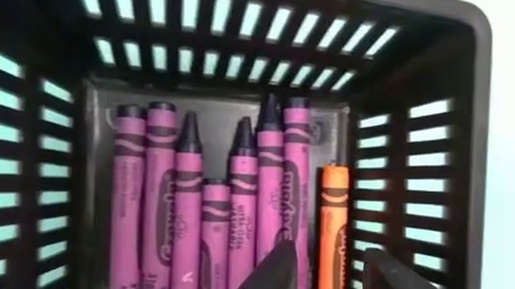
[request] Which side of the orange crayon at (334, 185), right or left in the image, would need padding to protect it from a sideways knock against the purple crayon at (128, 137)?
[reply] Left.
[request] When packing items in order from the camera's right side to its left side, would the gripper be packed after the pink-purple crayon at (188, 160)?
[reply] No.
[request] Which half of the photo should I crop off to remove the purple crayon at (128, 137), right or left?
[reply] Left.
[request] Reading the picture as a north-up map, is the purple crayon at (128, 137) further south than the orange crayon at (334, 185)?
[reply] No.
